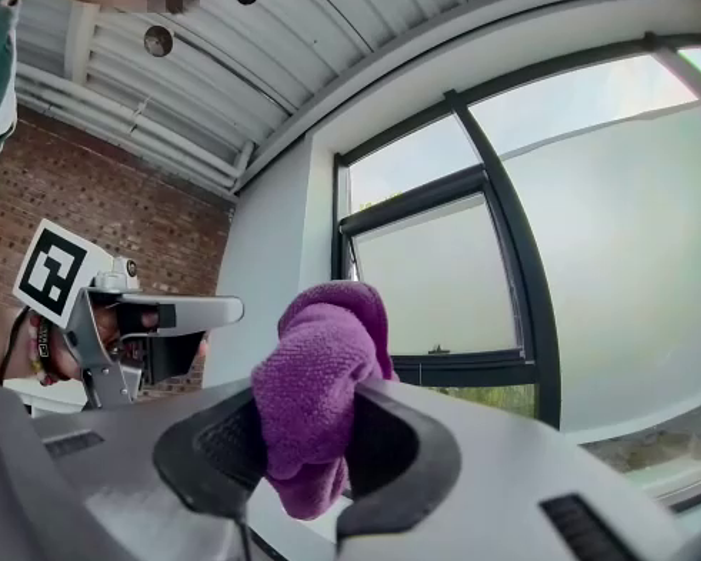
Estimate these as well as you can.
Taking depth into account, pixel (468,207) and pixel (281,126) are 156.7 cm apart.
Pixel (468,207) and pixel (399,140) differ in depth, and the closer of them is pixel (468,207).
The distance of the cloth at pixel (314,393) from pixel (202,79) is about 205.7 cm.
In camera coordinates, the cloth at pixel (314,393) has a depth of 7.4 cm.
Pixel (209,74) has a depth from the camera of 96.5 cm.
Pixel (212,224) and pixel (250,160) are 71.1 cm apart.
